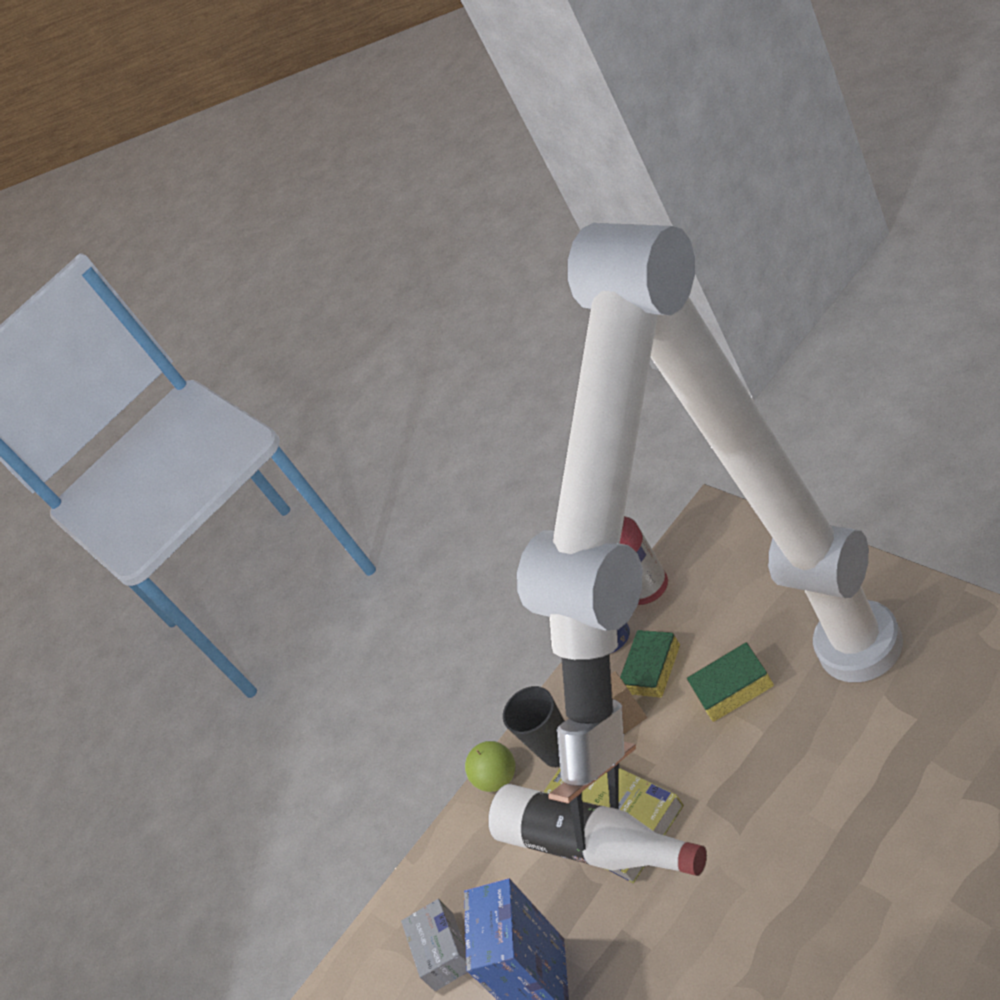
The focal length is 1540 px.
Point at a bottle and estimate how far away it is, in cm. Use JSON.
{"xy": [602, 833], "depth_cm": 152.7}
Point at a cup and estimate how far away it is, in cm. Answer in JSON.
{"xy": [535, 722], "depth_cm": 207.2}
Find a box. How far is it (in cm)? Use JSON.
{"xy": [513, 945], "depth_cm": 172.8}
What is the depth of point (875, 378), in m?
3.204
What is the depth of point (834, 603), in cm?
186.4
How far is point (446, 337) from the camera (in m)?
3.936
